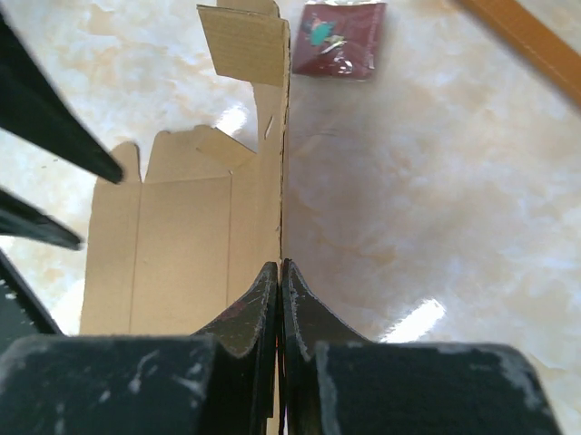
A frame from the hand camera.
the dark-red square card at pixel (338, 42) depth - 11.2 inches
sensor-to-point (172, 91) distance - 12.9 inches
the paper box at pixel (182, 245) depth estimate - 12.5 inches
camera depth of point (322, 46) - 11.4 inches
depth reading for point (532, 242) - 10.2 inches
